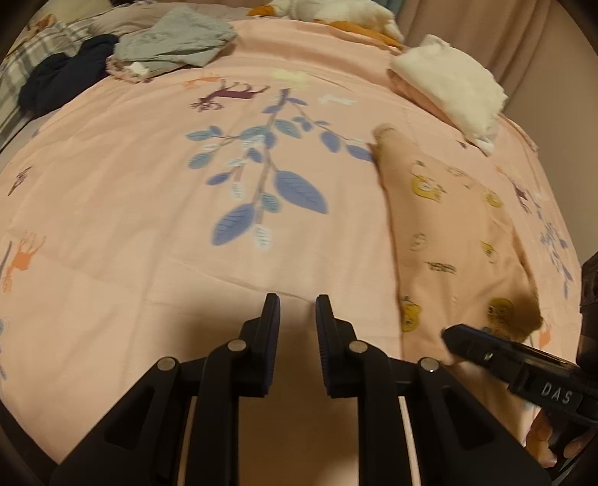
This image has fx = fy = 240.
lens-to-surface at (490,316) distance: 14.3 centimetres
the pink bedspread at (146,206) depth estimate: 15.7 centimetres
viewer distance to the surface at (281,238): 16.3 centimetres
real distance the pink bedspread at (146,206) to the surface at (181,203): 3.1 centimetres
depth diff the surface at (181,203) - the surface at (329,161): -5.9 centimetres
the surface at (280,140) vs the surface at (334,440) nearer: the surface at (334,440)
